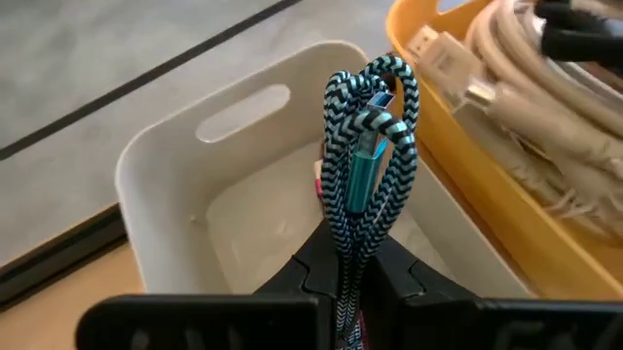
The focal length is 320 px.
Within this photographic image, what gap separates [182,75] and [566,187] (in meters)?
1.581

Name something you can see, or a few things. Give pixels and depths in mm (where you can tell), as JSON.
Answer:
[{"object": "white bin", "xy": [175, 194], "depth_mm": 182}, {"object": "teal braided USB cable", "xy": [368, 175]}]

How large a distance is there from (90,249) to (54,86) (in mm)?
1823

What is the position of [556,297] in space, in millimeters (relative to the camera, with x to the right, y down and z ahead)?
(104, 51, 134)

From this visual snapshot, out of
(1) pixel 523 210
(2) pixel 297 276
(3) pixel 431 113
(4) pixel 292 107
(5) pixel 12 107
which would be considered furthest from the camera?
(5) pixel 12 107

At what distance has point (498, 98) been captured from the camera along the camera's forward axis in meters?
0.118

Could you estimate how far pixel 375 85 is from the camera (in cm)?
7.6

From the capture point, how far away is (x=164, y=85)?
56.56 inches

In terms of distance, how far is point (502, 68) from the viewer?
126mm

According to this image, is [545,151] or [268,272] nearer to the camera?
[545,151]

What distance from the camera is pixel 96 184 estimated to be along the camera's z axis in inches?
48.89

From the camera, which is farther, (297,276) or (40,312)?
(40,312)

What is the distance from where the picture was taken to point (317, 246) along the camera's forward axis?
0.268ft

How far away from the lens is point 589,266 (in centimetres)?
11.3

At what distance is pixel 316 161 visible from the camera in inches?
8.75

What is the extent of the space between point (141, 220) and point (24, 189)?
1595 millimetres

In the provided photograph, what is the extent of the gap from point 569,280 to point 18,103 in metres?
2.136

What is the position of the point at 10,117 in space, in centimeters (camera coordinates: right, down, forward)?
(-145.8, -29.3, 149.7)
